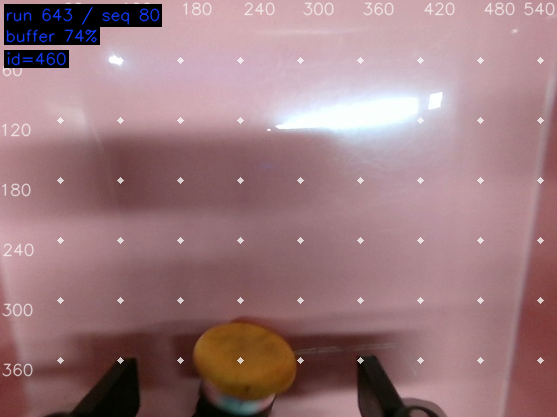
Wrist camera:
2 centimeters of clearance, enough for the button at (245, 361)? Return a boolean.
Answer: false
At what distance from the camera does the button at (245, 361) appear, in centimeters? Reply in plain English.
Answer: It's roughly 14.8 centimeters from the lens.
